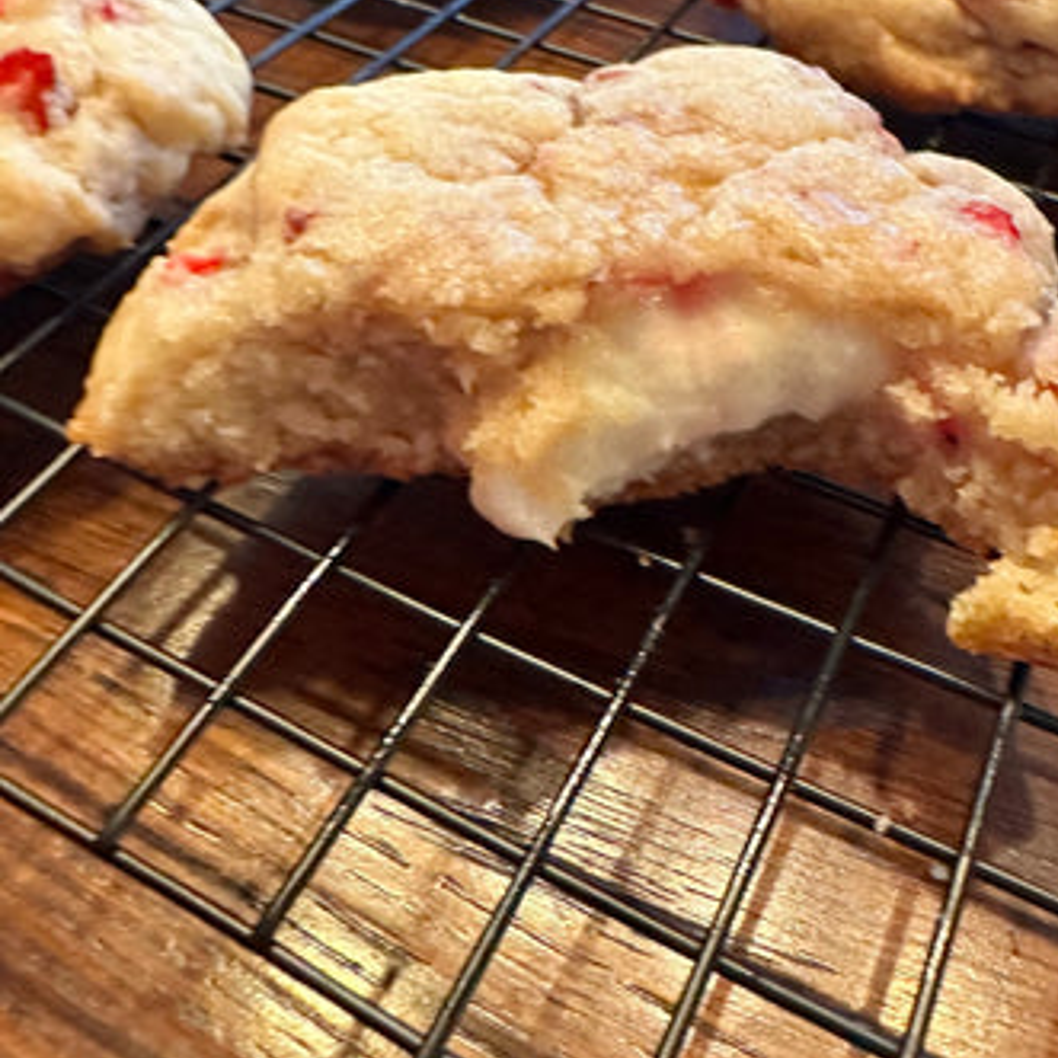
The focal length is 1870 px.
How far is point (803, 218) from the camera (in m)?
0.14
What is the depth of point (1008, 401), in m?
0.14
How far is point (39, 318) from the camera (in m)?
0.17
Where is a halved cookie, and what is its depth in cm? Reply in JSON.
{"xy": [647, 327], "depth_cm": 14.3}
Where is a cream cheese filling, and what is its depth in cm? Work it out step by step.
Location: (660, 397)
Edges: (471, 471), (864, 321)
Size in the image = √((864 - 471)² + (471 - 321)²) = 421 px
Physical size ≈ 3.2 cm
Depth = focal length · physical size / size in the image = 1870 · 3.2 / 421 = 14.2 cm
